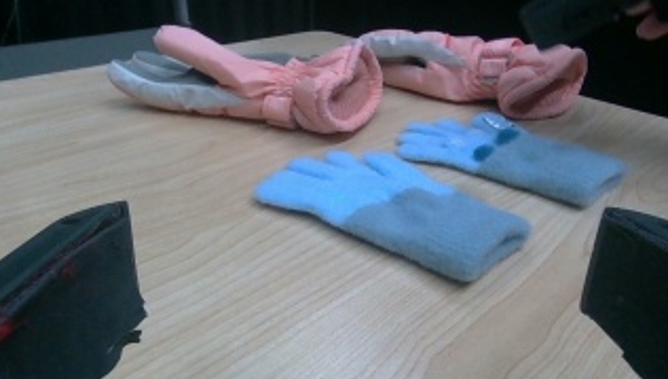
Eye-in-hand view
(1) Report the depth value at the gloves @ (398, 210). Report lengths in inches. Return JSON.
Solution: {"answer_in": 8.8}
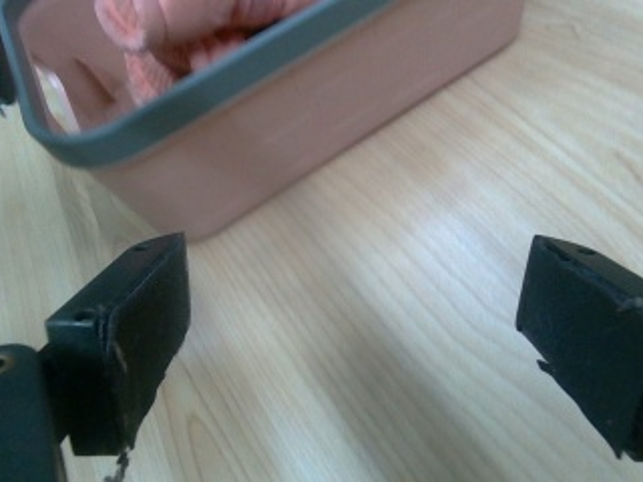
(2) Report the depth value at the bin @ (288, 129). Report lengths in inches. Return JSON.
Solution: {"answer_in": 8.0}
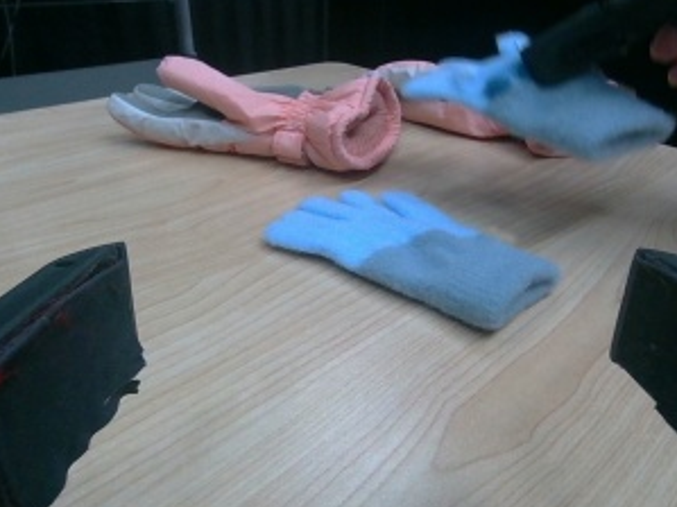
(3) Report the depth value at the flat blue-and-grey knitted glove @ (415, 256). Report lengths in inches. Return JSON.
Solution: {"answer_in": 8.7}
